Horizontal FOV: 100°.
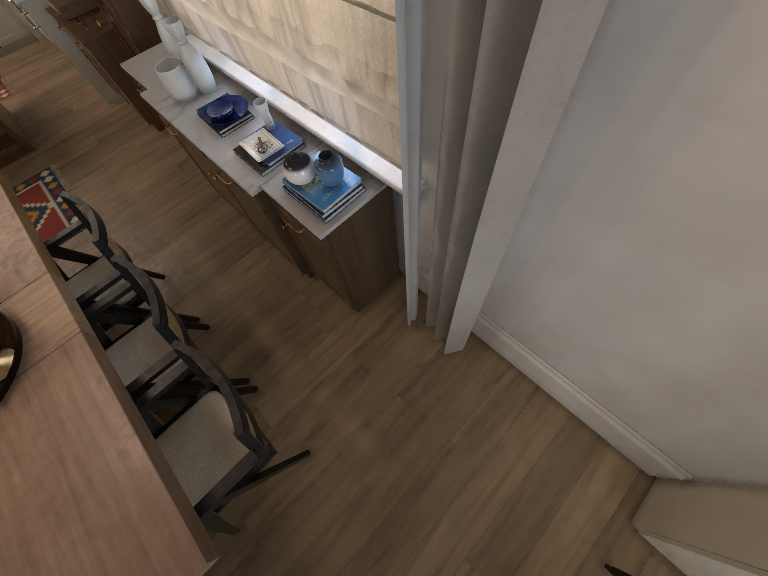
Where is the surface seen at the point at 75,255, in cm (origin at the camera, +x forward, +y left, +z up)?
(185.0, 175.6, 18.5)

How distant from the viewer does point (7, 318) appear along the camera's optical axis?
136.1 centimetres

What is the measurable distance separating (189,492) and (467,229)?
148.5 centimetres

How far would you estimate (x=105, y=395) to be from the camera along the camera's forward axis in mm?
1208

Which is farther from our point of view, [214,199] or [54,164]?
[54,164]

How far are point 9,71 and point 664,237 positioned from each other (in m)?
6.620

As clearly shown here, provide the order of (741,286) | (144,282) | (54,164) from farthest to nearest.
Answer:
(54,164) → (144,282) → (741,286)

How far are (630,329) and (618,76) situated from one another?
76.9 cm

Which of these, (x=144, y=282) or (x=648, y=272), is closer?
(x=648, y=272)

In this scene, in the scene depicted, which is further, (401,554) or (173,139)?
(173,139)

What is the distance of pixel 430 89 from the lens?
97.9 cm

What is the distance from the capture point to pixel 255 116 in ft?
5.617

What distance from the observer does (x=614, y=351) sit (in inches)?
46.46

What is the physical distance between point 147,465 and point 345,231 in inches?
43.34

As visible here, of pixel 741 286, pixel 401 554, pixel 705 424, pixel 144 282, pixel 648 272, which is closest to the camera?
pixel 741 286

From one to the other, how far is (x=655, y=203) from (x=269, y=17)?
4.185 feet

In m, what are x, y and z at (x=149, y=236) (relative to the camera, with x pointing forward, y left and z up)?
(2.563, 1.850, 0.406)

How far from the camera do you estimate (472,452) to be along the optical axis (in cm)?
169.7

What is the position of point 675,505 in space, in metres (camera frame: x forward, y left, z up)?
(1.356, -1.216, -0.907)

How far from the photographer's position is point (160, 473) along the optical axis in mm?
1082

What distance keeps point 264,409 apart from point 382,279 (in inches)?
40.70

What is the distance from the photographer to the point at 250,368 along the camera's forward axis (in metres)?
2.006

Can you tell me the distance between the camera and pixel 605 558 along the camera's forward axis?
1.463 meters
